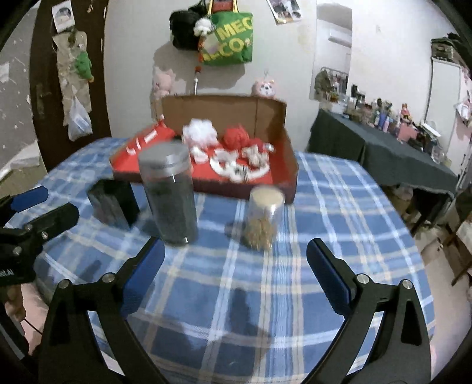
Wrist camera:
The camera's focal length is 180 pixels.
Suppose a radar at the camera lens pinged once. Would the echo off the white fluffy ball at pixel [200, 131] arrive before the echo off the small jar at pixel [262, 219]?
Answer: no
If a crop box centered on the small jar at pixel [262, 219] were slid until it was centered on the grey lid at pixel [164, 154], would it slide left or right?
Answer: left
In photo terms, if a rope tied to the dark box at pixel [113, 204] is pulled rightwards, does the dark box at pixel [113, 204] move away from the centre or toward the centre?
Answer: toward the centre
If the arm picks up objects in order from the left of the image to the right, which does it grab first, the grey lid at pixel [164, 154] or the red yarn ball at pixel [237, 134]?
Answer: the grey lid
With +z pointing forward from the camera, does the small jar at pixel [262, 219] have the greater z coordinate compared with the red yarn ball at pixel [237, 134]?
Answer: no
